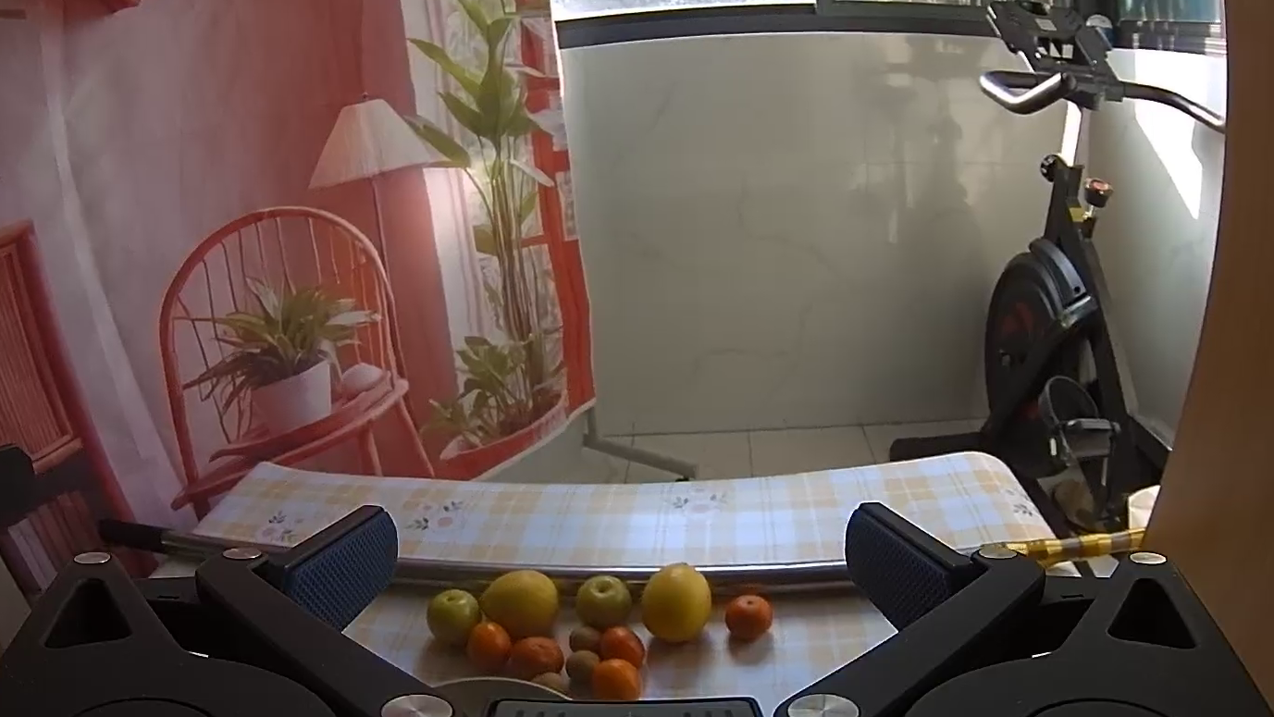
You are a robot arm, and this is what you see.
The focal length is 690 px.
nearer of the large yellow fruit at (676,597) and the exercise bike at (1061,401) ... large yellow fruit
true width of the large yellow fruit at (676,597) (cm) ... 5.4
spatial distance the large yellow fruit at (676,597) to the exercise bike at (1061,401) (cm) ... 69.2
